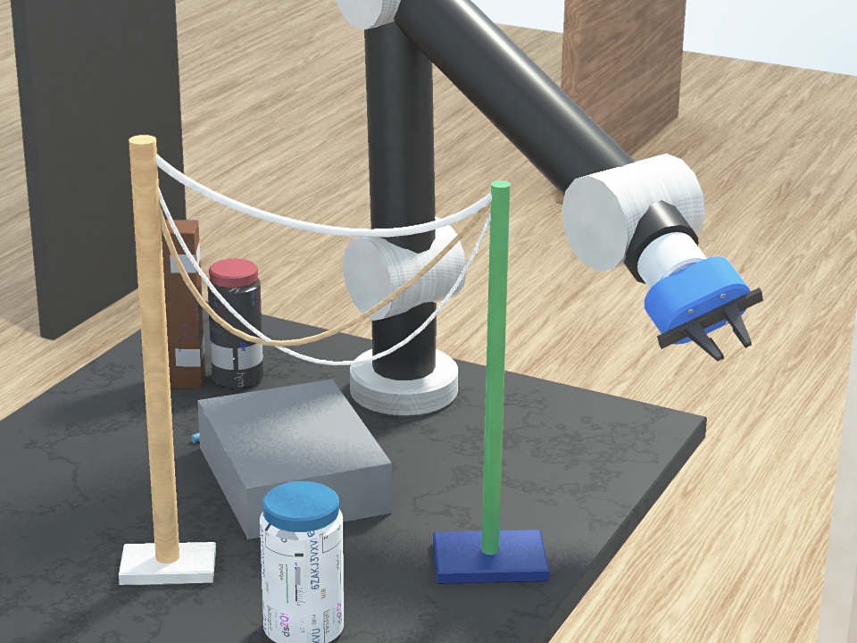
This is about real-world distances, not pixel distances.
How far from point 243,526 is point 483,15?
587mm

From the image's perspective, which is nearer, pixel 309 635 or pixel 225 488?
pixel 309 635

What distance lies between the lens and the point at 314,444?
1.918 m

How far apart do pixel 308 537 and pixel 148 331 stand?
24.4 cm

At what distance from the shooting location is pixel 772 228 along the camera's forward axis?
4.977 metres

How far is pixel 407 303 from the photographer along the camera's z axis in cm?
205.2

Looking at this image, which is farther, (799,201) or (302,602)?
(799,201)

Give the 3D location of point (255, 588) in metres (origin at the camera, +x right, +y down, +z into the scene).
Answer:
(-0.169, 0.262, 1.779)

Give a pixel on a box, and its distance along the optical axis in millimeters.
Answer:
[293, 449], 1907 millimeters

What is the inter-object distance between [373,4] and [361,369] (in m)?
0.449

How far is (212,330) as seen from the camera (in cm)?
214.0

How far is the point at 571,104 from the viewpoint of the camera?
1850 mm

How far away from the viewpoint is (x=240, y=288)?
2107 millimetres

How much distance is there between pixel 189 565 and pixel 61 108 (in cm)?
252.7

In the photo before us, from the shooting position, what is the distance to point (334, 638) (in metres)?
1.694

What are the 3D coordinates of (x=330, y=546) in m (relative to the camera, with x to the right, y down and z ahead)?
(-0.089, 0.204, 1.649)

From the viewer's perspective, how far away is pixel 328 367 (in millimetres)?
2218

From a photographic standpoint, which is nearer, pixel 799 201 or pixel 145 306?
pixel 145 306
